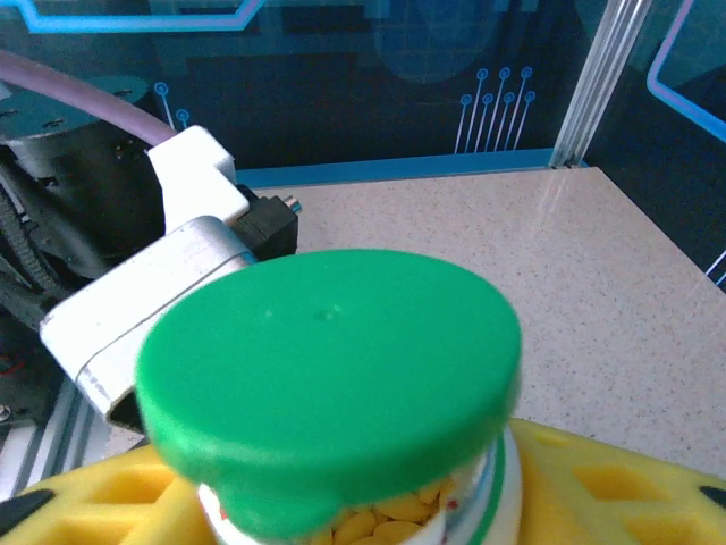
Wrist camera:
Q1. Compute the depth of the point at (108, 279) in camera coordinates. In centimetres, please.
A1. 8.9 centimeters

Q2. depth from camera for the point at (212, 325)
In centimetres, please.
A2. 5.2 centimeters

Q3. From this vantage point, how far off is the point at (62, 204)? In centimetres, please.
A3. 14.6 centimeters

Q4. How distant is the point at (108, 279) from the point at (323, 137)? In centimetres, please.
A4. 64.9 centimeters

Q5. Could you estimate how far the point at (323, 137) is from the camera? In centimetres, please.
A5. 70.0 centimeters

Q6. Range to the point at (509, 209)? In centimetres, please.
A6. 64.9 centimeters

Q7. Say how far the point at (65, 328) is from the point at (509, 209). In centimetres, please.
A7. 63.5 centimeters

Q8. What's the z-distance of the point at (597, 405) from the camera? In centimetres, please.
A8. 43.1 centimeters

